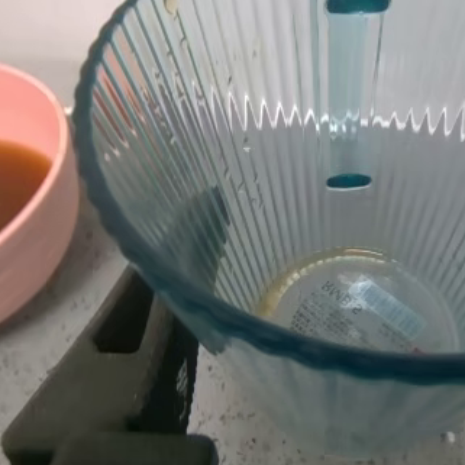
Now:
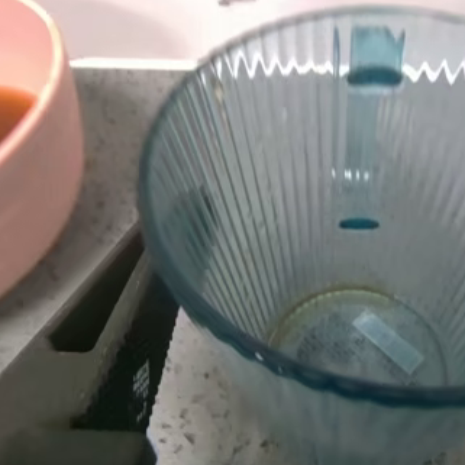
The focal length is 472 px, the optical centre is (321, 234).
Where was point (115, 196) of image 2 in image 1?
[100, 227]
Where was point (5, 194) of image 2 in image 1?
[29, 238]
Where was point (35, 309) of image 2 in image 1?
[39, 321]
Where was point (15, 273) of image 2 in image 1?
[29, 294]
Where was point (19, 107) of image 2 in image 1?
[21, 158]
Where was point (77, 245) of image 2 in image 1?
[71, 269]
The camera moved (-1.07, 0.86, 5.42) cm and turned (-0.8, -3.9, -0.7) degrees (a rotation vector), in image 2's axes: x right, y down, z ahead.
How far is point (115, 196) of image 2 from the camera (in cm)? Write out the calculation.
Match in image 1: (100, 227)
Lens distortion: small
Corrected for the turn = (100, 227) rotated by (0.8, 3.9, 0.7) degrees = (138, 218)
Shift in x = 138 − 115 = 23 px
Pixels from centre = 138 − 321 = -183 px
Depth = (focal length × move right − pixels from centre × move ahead) ÷ shift = (472 × (-1.07) − (-183) × 5.42) ÷ 23 = (-505.04 − (-991.86)) ÷ 23 = 486.82 ÷ 23 = 21.2 cm
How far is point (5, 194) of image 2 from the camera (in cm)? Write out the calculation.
Match in image 1: (29, 238)
Lens distortion: small
Corrected for the turn = (29, 238) rotated by (0.8, 3.9, 0.7) degrees = (72, 228)
Shift in x = 72 − 5 = 67 px
Pixels from centre = 72 − 321 = -249 px
Depth = (focal length × move right − pixels from centre × move ahead) ÷ shift = (472 × (-1.07) − (-249) × 5.42) ÷ 67 = (-505.04 − (-1349.58)) ÷ 67 = 844.54 ÷ 67 = 12.6 cm
